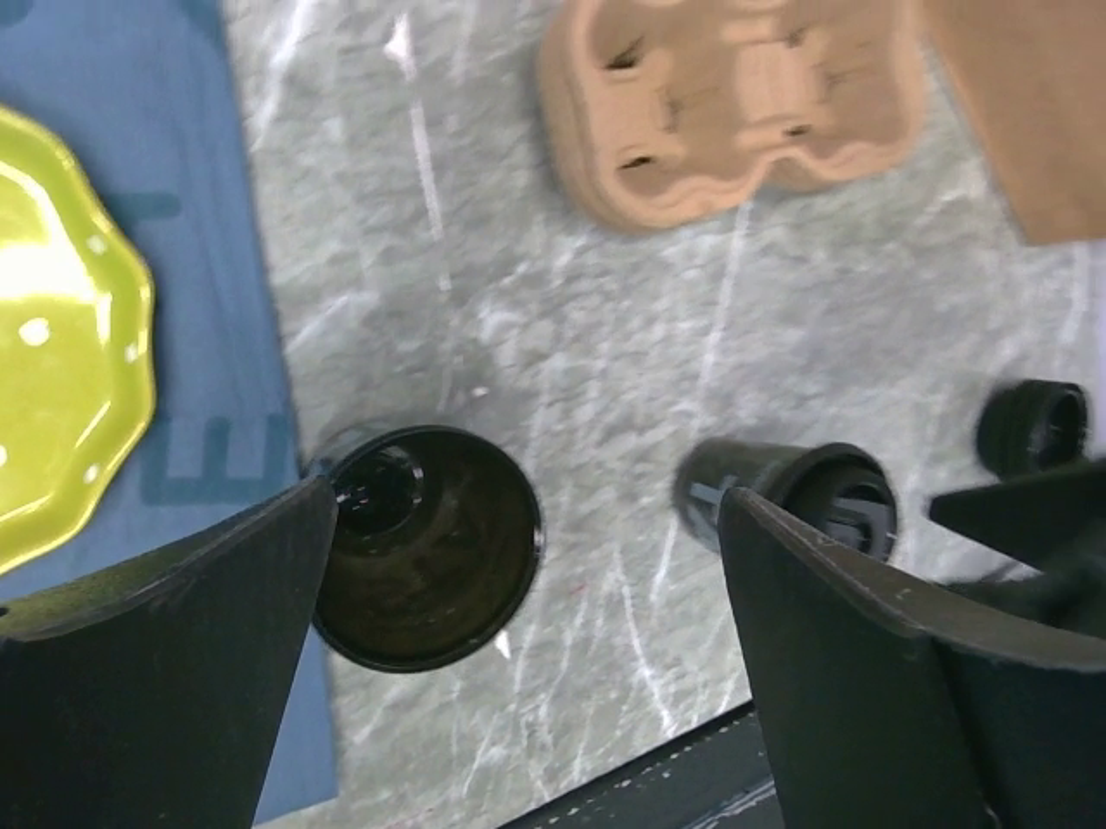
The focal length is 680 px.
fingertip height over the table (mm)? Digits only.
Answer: 190
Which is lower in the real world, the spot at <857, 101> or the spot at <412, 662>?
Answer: spot at <857, 101>
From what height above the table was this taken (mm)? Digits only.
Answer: 321
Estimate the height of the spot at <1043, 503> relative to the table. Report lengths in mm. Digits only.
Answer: 169
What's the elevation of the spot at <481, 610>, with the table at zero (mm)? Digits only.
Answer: 90
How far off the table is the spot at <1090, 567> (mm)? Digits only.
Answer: 231
